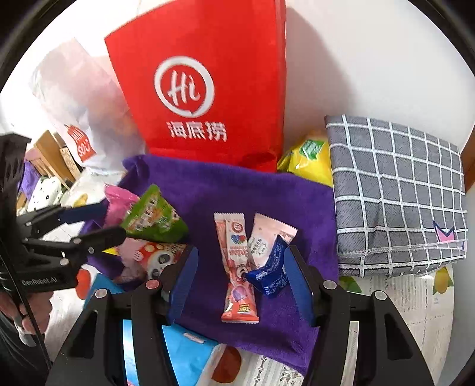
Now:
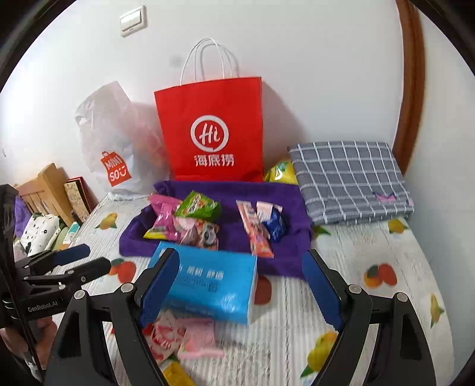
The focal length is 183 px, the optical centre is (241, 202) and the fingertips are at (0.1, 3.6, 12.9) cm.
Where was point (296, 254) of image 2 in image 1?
[294, 326]
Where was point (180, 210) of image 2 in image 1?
[128, 220]
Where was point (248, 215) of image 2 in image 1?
[231, 245]
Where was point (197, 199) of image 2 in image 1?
[151, 207]
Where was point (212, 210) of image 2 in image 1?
[166, 232]
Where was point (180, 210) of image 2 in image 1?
[128, 222]
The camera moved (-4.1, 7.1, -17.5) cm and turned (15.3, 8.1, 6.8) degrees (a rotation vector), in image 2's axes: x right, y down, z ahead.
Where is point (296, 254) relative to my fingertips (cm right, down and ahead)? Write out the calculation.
In image 1: (294, 326)
Lens distortion: too large to triangulate
Estimated depth ~ 28.0 cm
Right of the camera ~ 8.9 cm
Down from the camera ~ 8.5 cm
Offset = (right, down, depth) - fingertips = (8.9, 8.5, 28.0) - (0.1, 3.6, 12.9) = (8.8, 4.9, 15.1) cm
Between the fingers? no
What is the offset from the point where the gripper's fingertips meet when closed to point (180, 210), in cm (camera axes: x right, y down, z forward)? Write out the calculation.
In image 1: (128, 220)
Lens distortion: too large to triangulate
Estimated depth ~ 33.1 cm
Right of the camera ~ -11.5 cm
Down from the camera ~ 1.6 cm
Offset = (right, down, depth) - fingertips = (-11.5, 1.6, 33.1) - (0.1, 3.6, 12.9) = (-11.6, -2.0, 20.2) cm
Between the fingers? no
